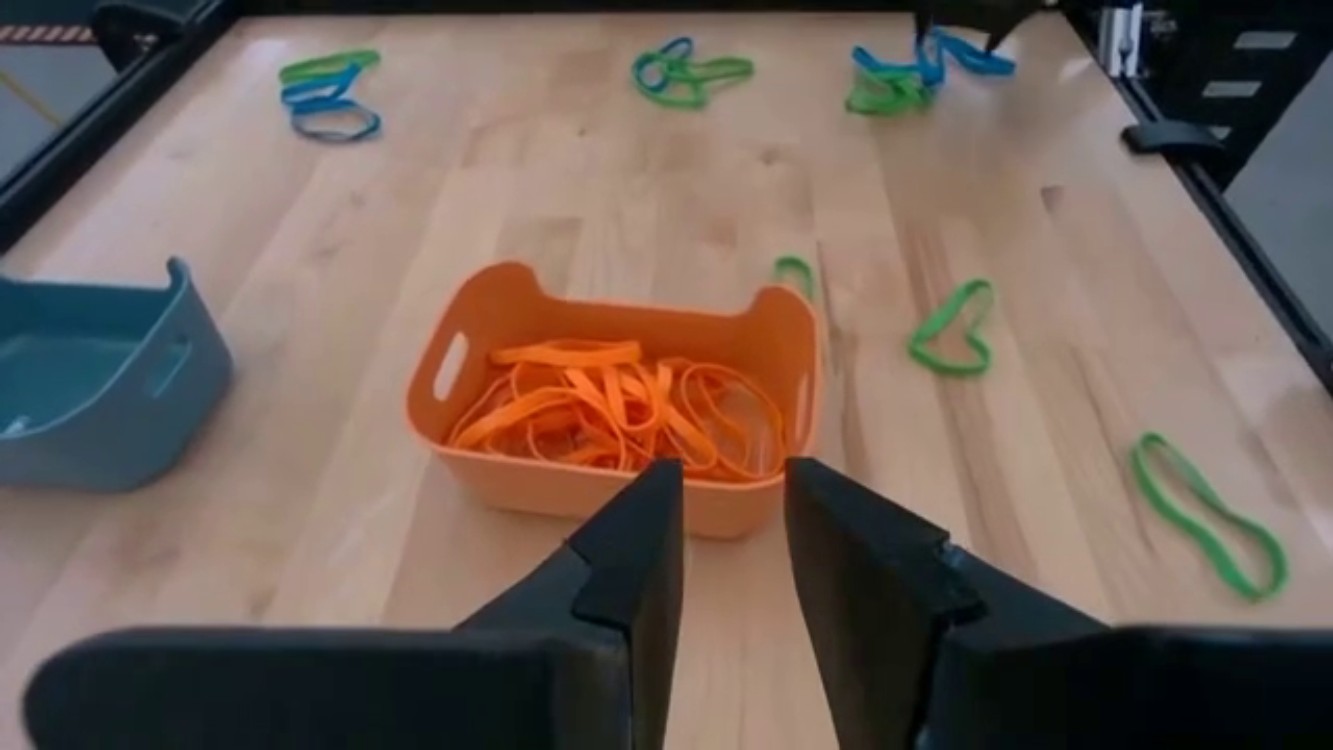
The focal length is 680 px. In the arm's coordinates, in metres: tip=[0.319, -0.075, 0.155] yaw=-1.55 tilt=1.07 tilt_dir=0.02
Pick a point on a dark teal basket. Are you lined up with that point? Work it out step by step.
Dark teal basket: at (98, 409)
Spot straight below the gripper: (702, 748)
Offset right in the picture ≈ -0.233 m
Offset up in the picture ≈ 0.106 m
Picture right, in the arm's axes = (cos(yaw), sin(yaw)) = (cos(-1.55), sin(-1.55)) = (0.021, -1.000)
Picture up, in the arm's axes = (-sin(yaw), cos(yaw)) = (1.000, 0.021)
Move = offset right · picture right + offset up · picture up = -0.233 · (0.021, -1.000) + 0.106 · (1.000, 0.021) = (0.101, 0.235) m
Goal = tip + move = (0.319, -0.075) + (0.101, 0.235) = (0.420, 0.160) m
Distance to move = √(0.101² + 0.235²) = 0.256 m
Lined up (within 0.02 m)? 0.256 ≥ 0.02, so no
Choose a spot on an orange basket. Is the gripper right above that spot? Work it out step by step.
Orange basket: at (502, 313)
Spot straight below the gripper: (702, 748)
Offset right in the picture ≈ -0.087 m
Offset up in the picture ≈ 0.171 m
Picture right, in the arm's axes = (cos(yaw), sin(yaw)) = (cos(-1.55), sin(-1.55)) = (0.021, -1.000)
Picture up, in the arm's axes = (-sin(yaw), cos(yaw)) = (1.000, 0.021)
Move = offset right · picture right + offset up · picture up = -0.087 · (0.021, -1.000) + 0.171 · (1.000, 0.021) = (0.169, 0.091) m
Goal = tip + move = (0.319, -0.075) + (0.169, 0.091) = (0.488, 0.016) m
Distance to move = √(0.169² + 0.091²) = 0.192 m
Lined up (within 0.02 m)? 0.192 ≥ 0.02, so no
